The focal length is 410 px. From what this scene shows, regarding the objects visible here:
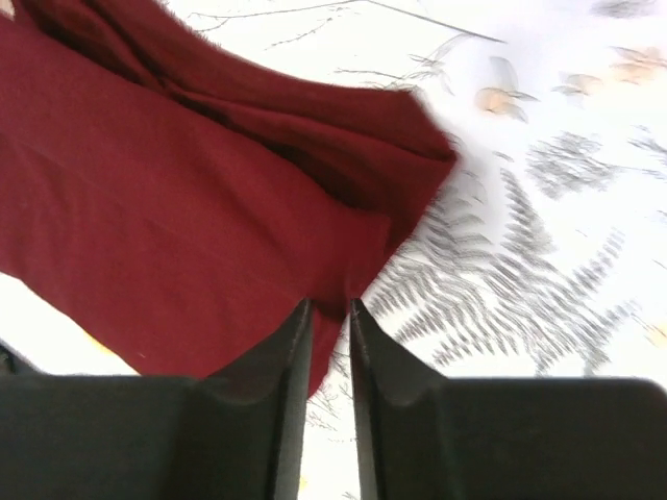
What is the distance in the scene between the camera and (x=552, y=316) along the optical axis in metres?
0.168

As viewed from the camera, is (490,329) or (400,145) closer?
(400,145)

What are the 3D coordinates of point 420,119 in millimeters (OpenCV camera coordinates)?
(33, -52, 156)

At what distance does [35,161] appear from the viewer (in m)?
0.223

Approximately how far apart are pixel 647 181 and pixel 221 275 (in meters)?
0.186

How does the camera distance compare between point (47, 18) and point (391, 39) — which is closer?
point (391, 39)

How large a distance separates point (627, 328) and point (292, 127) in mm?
157

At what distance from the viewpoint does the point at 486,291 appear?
17.6 cm

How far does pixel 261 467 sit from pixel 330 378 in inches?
7.23

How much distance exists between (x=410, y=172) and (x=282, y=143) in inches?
2.26

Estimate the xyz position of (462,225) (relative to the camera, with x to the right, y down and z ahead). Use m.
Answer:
(0.053, -0.012, 0.168)

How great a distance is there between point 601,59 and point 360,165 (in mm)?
88

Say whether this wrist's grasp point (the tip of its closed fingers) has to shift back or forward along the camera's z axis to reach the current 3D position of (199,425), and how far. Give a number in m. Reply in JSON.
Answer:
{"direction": "back", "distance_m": 0.113}

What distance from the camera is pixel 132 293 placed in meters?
0.242

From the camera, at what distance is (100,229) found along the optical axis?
0.771 ft

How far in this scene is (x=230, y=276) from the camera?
21.4 centimetres

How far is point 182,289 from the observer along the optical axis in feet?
0.750

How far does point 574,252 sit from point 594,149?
0.128ft

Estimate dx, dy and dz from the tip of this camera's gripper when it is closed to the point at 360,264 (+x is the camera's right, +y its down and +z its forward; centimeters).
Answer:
(1.2, -1.5, 1.2)

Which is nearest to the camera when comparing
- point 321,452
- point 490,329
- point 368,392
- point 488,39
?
point 368,392

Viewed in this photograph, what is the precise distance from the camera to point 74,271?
251 mm

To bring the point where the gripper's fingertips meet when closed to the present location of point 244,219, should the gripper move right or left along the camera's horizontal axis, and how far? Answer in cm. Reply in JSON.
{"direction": "left", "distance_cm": 3.3}

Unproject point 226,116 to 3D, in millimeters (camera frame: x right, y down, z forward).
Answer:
(-48, -61, 181)

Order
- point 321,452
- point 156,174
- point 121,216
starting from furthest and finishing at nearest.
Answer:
point 321,452, point 121,216, point 156,174

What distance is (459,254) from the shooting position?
174 millimetres

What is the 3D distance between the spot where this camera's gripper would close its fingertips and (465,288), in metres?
0.066

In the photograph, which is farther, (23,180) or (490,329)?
(23,180)
